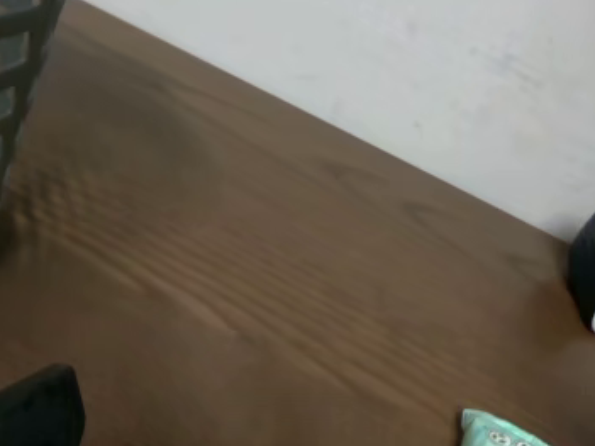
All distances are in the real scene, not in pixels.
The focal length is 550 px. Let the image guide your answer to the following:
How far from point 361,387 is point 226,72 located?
0.40 m

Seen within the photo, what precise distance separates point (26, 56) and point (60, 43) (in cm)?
34.7

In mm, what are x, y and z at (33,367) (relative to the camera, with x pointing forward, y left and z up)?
(263, 120, -66)

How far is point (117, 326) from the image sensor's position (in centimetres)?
29.8

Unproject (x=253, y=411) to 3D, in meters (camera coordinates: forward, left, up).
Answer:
(0.289, 0.022, -0.096)

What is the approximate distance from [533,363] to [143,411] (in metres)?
0.29

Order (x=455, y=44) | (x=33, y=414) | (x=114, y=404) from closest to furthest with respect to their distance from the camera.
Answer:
(x=33, y=414) → (x=114, y=404) → (x=455, y=44)

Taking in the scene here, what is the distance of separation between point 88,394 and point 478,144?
0.46 m

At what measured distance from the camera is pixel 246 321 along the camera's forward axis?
1.101ft

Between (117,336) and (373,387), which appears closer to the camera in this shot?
(117,336)

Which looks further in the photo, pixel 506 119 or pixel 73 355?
pixel 506 119

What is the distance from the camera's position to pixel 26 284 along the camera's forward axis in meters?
0.30

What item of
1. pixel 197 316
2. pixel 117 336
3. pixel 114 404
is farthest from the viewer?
pixel 197 316

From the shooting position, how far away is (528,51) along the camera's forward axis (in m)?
0.52

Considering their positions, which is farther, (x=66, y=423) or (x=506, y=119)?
(x=506, y=119)

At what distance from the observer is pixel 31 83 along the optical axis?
21.6 centimetres

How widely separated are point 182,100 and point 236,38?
12.2 cm

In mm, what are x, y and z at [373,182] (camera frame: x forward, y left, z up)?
(540, -76, 40)

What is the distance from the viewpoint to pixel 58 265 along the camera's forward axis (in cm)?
31.5

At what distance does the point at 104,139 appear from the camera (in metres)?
0.42

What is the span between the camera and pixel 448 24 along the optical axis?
1.743ft

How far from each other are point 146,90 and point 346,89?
208 millimetres

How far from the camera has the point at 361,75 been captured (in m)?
0.58
